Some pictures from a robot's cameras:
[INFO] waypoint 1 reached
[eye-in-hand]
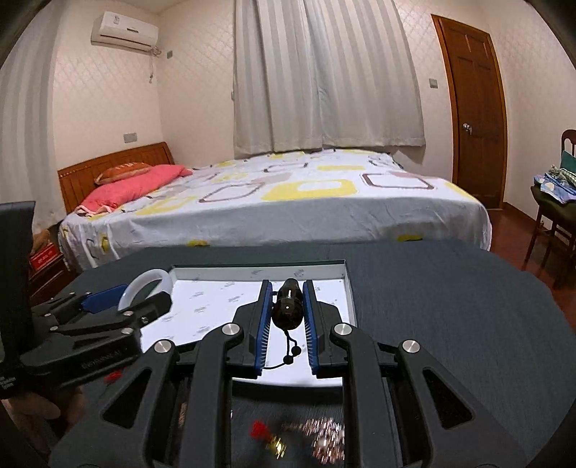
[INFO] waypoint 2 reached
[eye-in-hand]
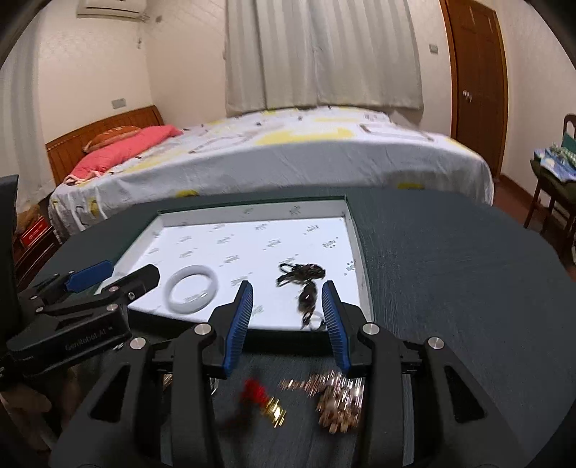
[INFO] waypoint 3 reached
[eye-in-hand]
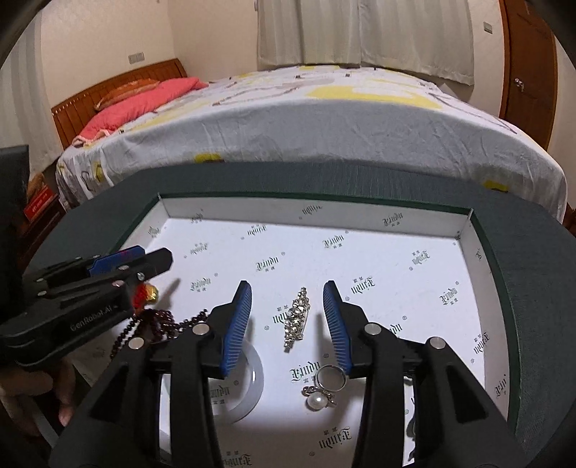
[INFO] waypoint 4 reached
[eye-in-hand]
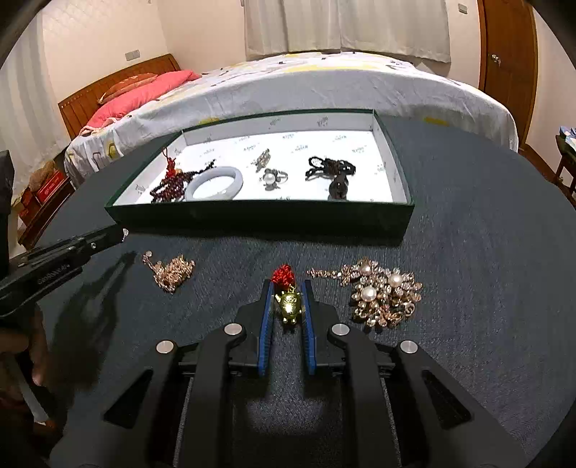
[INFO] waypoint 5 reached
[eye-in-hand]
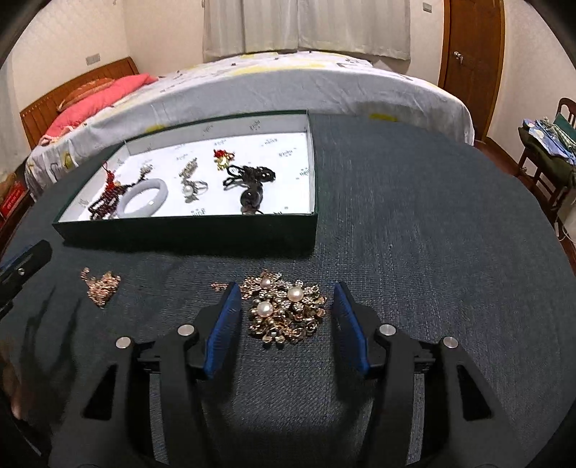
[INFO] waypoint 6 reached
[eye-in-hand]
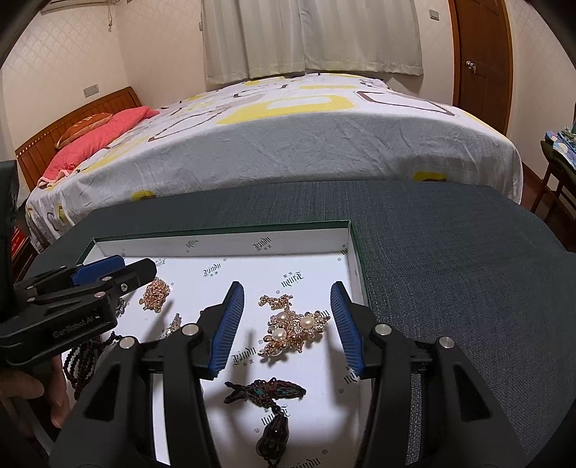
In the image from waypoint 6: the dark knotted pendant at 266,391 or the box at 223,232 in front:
The dark knotted pendant
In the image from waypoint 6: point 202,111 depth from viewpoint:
63.4 cm
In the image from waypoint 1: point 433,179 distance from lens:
63.9 cm
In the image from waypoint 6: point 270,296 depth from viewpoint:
17.2 cm
